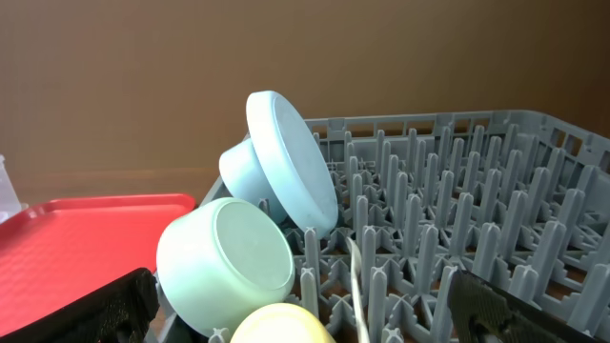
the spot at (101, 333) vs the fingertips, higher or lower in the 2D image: lower
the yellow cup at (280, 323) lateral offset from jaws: 12 mm to the left
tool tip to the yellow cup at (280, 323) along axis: 47 mm
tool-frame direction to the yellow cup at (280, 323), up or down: down
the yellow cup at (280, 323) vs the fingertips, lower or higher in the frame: lower
